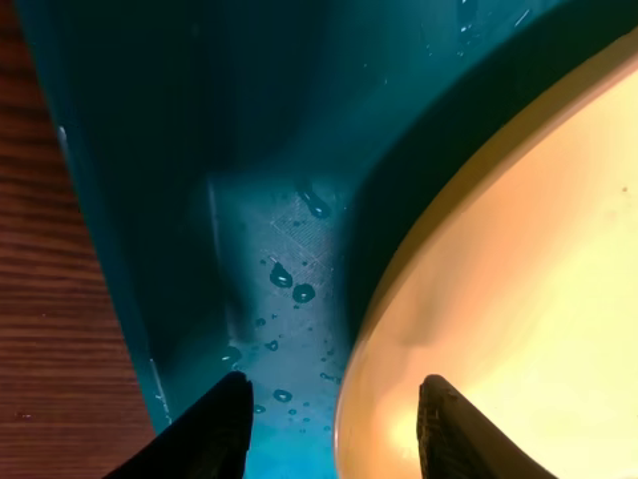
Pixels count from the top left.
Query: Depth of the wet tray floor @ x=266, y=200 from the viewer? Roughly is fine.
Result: Approx. 8 cm
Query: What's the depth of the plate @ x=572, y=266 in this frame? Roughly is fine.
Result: Approx. 10 cm
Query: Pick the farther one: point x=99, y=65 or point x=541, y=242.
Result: Point x=541, y=242
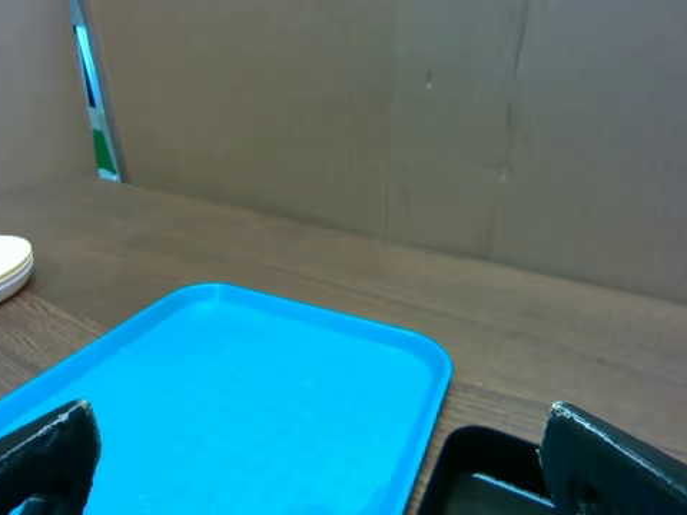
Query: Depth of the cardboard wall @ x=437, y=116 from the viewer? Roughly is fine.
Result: Approx. 60 cm
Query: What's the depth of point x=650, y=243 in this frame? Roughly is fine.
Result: Approx. 54 cm
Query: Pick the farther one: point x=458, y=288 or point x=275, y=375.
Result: Point x=458, y=288
